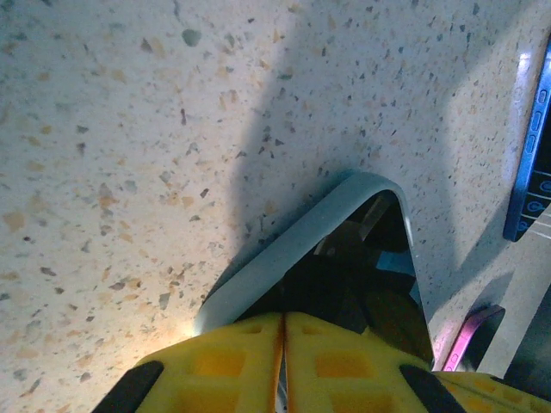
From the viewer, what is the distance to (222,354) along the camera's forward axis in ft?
0.230

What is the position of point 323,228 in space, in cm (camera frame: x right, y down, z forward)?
(1.3, 0.6, 9.1)

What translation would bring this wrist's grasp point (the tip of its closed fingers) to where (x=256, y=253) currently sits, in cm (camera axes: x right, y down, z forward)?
(-0.6, -2.1, 0.0)

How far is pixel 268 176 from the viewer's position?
86mm

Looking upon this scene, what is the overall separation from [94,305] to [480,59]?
15.7cm

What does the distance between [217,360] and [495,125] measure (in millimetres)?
169

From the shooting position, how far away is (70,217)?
0.197 ft

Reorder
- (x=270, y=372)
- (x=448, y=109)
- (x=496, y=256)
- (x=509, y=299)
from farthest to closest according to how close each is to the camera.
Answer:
1. (x=509, y=299)
2. (x=496, y=256)
3. (x=448, y=109)
4. (x=270, y=372)

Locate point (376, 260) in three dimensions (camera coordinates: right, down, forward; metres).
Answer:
(0.034, 0.018, 0.112)

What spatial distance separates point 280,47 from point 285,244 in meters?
0.049

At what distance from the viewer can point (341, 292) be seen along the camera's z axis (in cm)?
10.5

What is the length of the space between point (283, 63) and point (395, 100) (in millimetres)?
48

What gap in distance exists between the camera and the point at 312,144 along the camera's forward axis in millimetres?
91

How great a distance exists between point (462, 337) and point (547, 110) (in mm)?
165

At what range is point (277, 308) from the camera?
0.290 feet

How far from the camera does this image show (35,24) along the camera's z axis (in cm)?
4.9

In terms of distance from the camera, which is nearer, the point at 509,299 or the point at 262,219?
the point at 262,219

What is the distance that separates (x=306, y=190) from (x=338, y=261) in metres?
0.023

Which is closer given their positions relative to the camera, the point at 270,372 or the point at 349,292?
the point at 270,372

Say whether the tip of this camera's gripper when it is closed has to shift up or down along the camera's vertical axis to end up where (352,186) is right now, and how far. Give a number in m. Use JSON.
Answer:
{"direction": "up", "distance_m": 0.040}

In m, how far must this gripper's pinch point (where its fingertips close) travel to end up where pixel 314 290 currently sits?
0.014

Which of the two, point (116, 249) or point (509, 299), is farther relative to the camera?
point (509, 299)

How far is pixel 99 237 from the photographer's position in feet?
0.212

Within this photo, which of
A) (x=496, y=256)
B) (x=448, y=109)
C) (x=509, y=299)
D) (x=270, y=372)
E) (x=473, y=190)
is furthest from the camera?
(x=509, y=299)

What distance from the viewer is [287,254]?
8.8 cm

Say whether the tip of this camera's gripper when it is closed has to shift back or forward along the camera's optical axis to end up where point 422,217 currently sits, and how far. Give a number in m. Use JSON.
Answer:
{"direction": "forward", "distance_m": 0.056}

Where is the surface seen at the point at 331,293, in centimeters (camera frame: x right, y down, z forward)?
(1.7, 2.7, 10.1)
